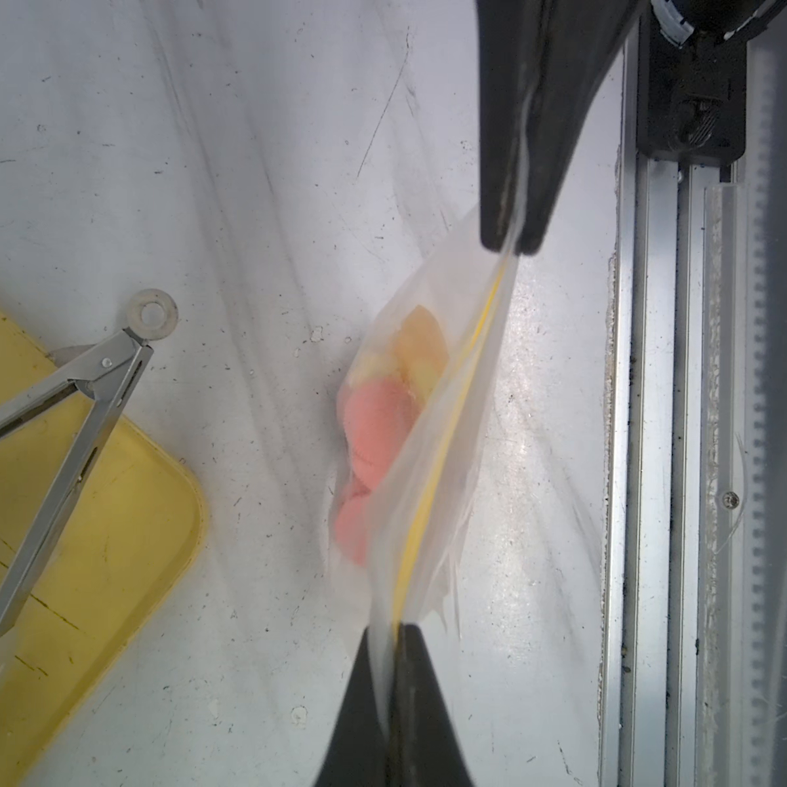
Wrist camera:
Would you need to slide right to line up with the rail at x=654, y=408? yes
Compute the distance along the gripper's forward axis from the finger tips to the yellow tray at x=109, y=519. approx. 12.1 cm
To get my fingers lined up with the yellow tray at x=109, y=519, which way and how far do I move sideways? left 14.7 cm
